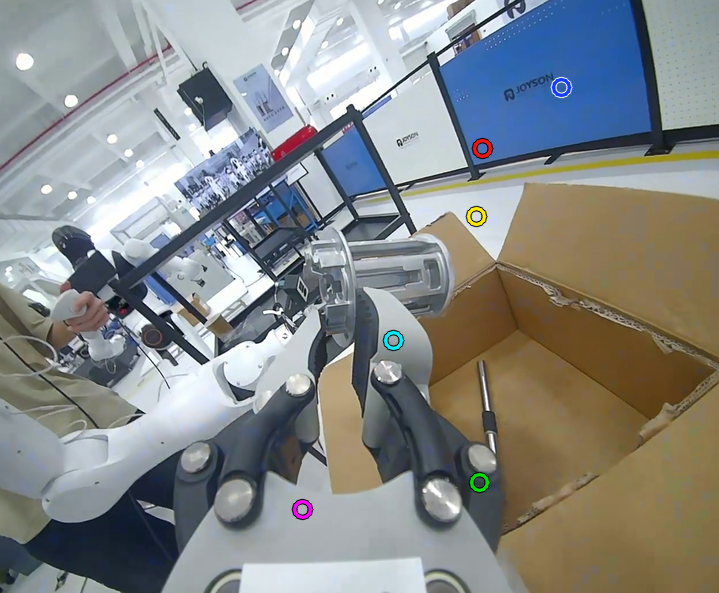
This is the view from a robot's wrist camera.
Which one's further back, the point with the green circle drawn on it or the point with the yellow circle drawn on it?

the point with the yellow circle drawn on it

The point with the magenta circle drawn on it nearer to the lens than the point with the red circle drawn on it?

yes

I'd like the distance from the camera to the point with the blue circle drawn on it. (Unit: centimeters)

approximately 175.2 cm

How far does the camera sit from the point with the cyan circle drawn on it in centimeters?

approximately 10.0 cm

